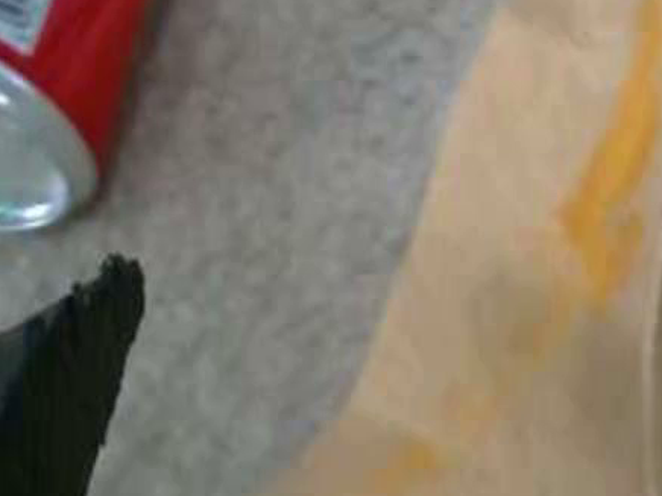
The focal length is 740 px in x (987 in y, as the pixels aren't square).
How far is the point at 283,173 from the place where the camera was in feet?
0.594

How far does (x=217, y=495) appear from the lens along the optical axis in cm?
15.4

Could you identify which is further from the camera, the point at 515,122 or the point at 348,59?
the point at 348,59

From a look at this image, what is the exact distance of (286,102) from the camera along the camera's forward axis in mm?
190

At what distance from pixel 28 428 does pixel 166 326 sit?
0.265ft

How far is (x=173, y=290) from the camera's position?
0.177m

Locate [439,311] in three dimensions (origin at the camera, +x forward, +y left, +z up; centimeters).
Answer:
(14.4, -2.2, -0.9)

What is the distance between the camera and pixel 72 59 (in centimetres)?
16.6

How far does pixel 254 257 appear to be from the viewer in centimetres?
17.4

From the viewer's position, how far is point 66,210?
7.19 inches

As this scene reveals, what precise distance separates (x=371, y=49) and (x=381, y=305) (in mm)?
56

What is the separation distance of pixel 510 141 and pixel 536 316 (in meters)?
0.031

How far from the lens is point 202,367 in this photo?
0.167 metres

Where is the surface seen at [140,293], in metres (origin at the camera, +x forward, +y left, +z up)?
(0.132, 0.033, -0.006)

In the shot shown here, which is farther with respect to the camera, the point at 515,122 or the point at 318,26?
the point at 318,26

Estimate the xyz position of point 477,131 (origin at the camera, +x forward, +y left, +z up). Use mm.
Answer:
(153, -31, 18)

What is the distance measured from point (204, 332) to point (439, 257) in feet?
0.184

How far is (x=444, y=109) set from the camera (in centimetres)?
17.6

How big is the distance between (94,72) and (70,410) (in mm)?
83

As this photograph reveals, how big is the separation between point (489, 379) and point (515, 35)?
0.188 feet
